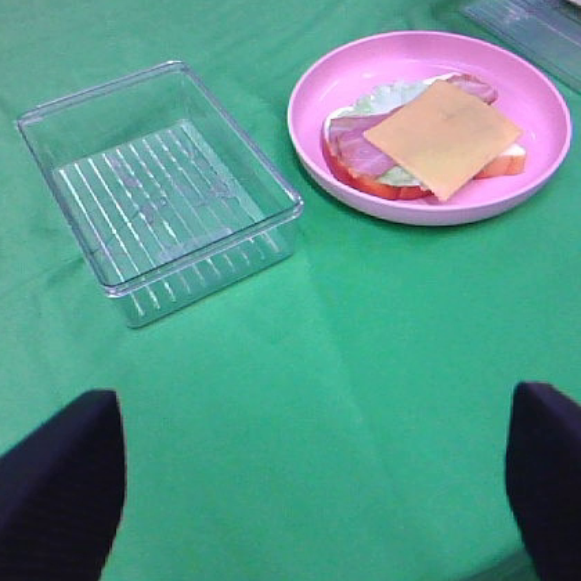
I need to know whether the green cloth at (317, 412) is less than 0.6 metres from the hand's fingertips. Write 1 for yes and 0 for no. 1
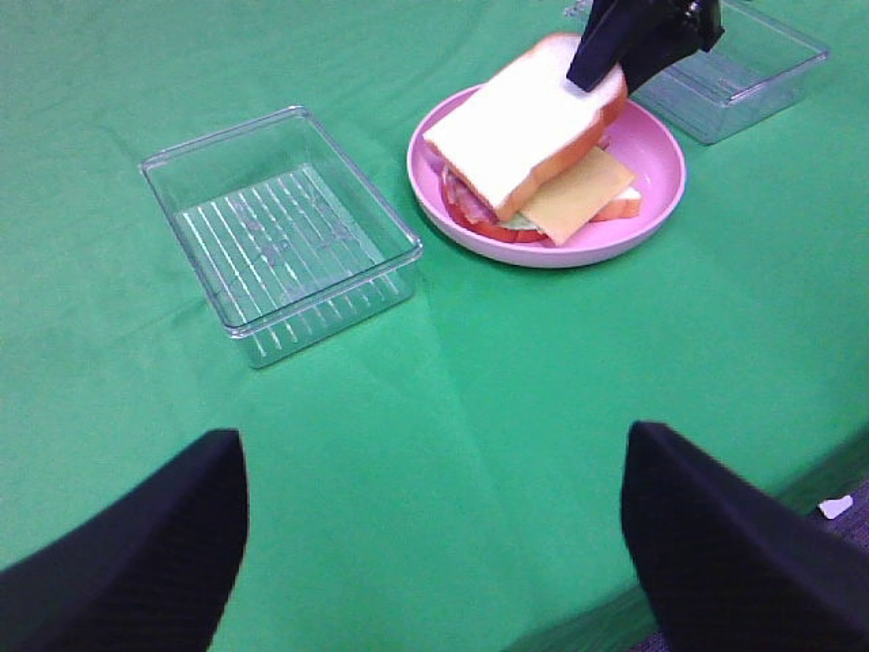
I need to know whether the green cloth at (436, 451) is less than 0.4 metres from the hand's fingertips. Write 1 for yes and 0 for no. 1
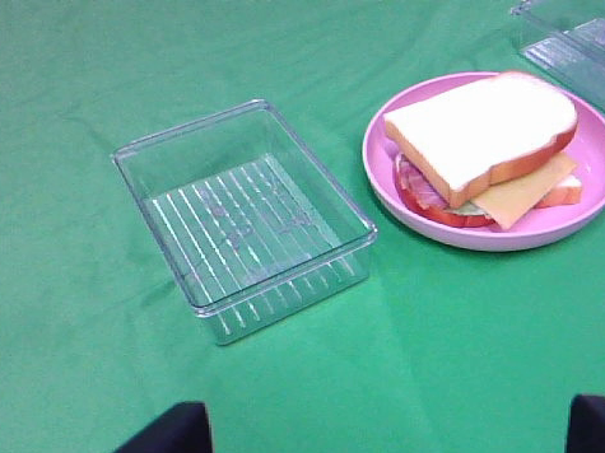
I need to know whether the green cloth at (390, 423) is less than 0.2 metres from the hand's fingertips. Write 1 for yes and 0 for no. 0
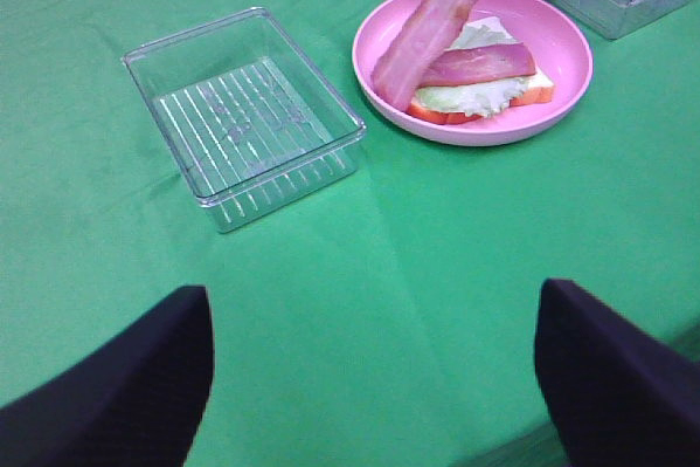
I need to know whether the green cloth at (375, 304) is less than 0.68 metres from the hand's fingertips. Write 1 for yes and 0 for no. 1
